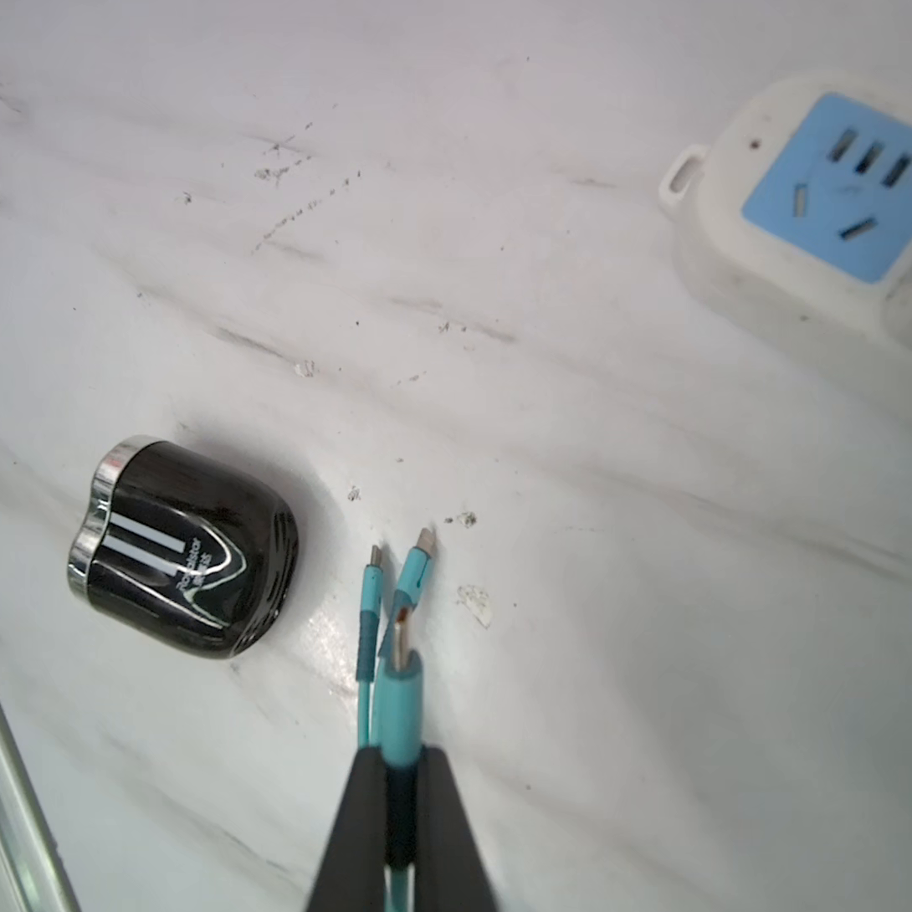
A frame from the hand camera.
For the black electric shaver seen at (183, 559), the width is 6.7 cm.
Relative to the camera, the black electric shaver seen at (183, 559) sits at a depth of 16.5 cm.
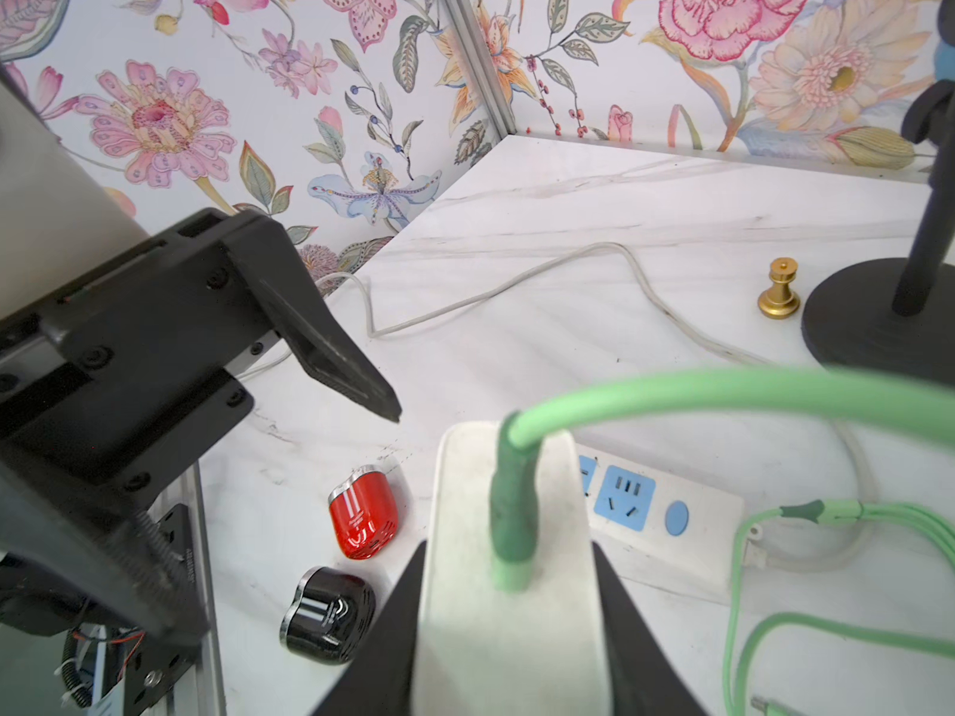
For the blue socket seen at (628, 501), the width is 3.3 cm.
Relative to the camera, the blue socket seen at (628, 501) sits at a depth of 26.8 cm.
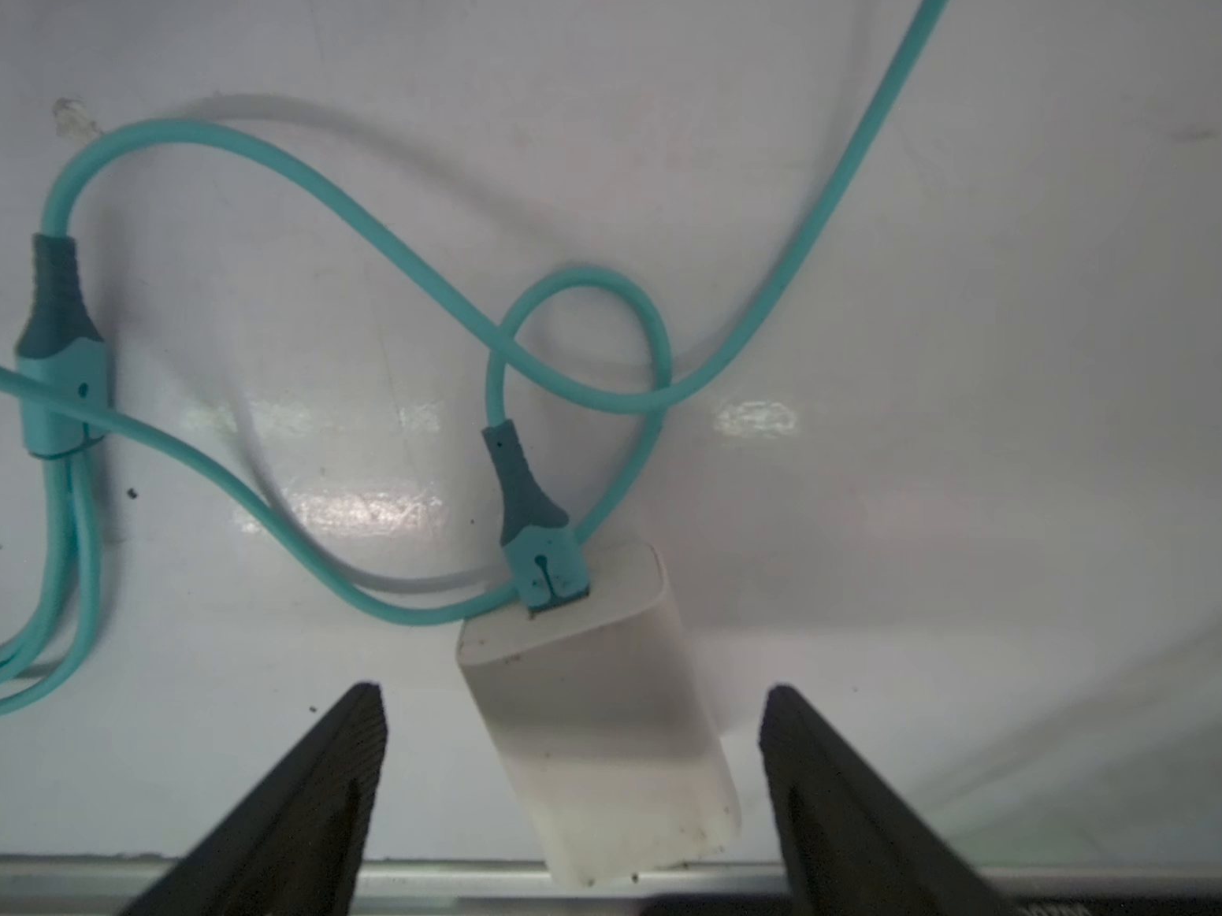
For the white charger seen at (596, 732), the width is 4.3 cm.
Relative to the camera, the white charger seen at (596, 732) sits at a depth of 10.5 cm.
